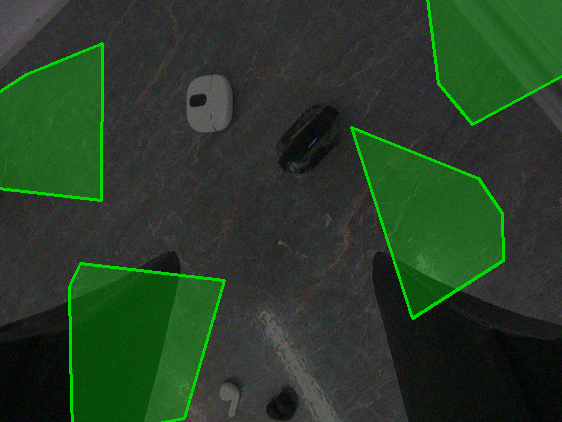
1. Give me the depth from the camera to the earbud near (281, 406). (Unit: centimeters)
29.5 centimetres
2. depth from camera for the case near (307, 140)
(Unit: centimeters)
28.5 centimetres
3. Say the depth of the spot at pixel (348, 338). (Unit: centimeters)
29.4 centimetres
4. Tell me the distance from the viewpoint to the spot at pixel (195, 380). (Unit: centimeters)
33.4 centimetres
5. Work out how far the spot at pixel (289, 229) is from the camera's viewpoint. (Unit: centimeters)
31.4 centimetres
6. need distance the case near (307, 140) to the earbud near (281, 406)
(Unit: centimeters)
22.9 centimetres
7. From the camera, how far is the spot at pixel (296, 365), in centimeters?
30.6 centimetres
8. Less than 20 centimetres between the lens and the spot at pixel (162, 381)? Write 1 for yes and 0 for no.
0
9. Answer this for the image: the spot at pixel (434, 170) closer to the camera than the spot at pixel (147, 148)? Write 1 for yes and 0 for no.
1
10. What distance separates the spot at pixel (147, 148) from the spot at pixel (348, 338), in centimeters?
27.4 centimetres
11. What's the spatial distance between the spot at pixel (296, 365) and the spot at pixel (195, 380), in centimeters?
10.5 centimetres
